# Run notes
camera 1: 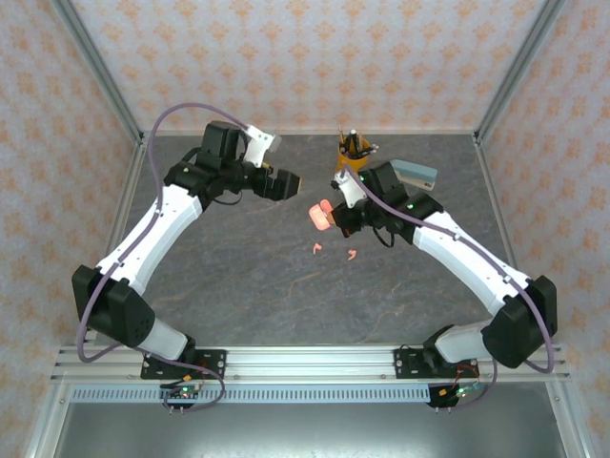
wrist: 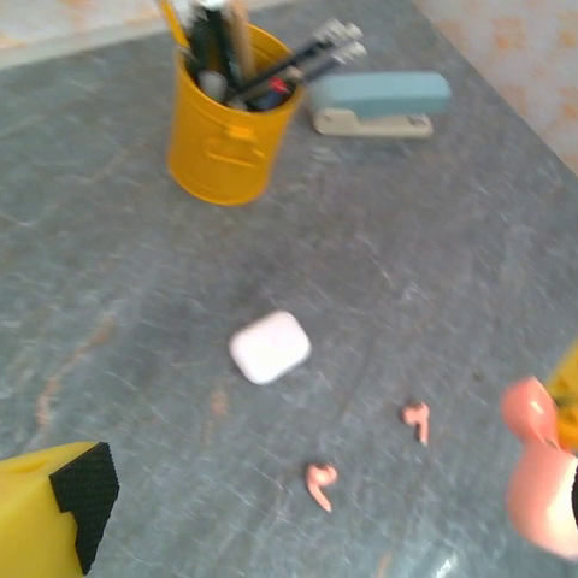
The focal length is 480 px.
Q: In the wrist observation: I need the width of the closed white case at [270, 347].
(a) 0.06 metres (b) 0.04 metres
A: a
